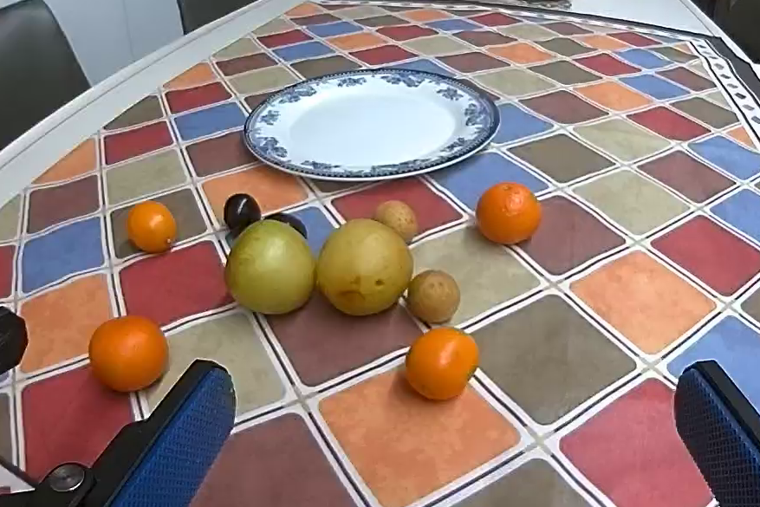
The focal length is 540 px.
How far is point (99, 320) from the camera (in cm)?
25.3
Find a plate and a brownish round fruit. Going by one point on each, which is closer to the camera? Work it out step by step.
Plate: pixel (386, 122), depth ≈ 46.0 cm
Brownish round fruit: pixel (435, 295), depth ≈ 26.1 cm
Compare the depths: 26.1 < 46.0
Closer to the camera: brownish round fruit
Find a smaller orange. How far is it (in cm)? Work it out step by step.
Location: (439, 365)
Edges: (423, 395), (458, 329)
Apparent size = √((458 - 423)² + (395 - 329)²) = 75 px
Real size ≈ 3.3 cm
Depth = focal length · real size / apparent size = 540 · 3.3 / 75 = 23.8 cm
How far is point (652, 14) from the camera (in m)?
0.924
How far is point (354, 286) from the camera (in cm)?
24.9
